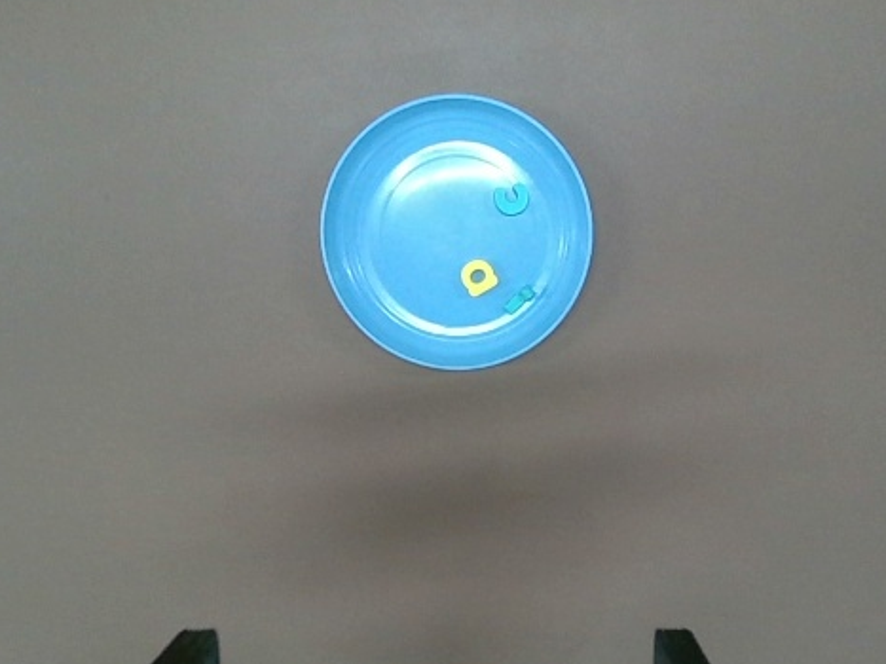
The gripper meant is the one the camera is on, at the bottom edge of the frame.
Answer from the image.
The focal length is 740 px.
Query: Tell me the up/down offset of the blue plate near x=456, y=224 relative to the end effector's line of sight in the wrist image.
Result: Approximately 13.4 centimetres up.
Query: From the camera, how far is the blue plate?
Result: That's 55.0 centimetres.
